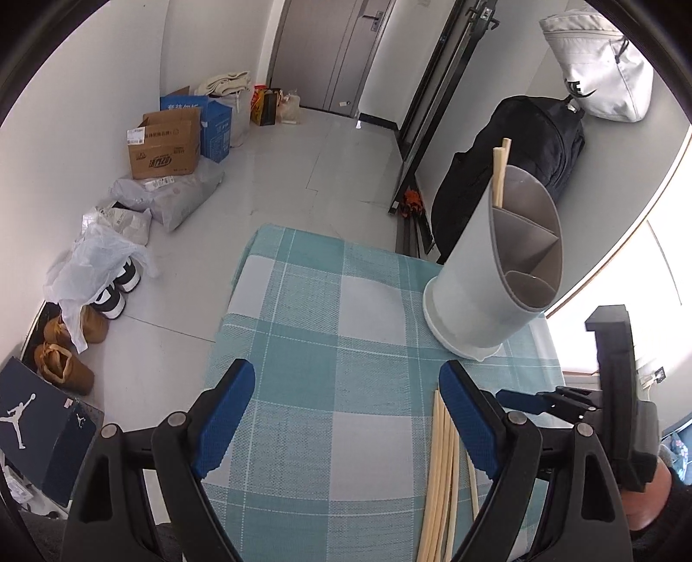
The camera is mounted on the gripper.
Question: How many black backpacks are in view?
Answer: There is one black backpack.

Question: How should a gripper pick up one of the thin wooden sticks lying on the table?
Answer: Close the jaws gently around the middle of one stick and lift it slowly so that it stays level.

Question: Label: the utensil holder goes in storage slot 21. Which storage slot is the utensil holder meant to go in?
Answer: Storage slot 21.

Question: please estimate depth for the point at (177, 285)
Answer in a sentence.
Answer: By my estimate, the point at (177, 285) is 65.8 cm from the camera.

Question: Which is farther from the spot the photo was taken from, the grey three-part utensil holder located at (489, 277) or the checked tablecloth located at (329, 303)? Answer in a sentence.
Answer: Comparing the checked tablecloth located at (329, 303) and the grey three-part utensil holder located at (489, 277), the more distant object is the checked tablecloth.

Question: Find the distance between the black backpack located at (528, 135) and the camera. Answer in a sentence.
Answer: The distance between the lens and the black backpack located at (528, 135) is 33.0 cm.

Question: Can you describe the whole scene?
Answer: A table with a teal and white checked cloth stands in a room with a pale, shiny floor, and thin wooden sticks and a tilted holder with compartments are on it. Shoes, bags and boxes sit along the wall on the left, with a grey door at the back. A black backpack and a white bag are on the right, and a person's hand holds a second gripper near the table.

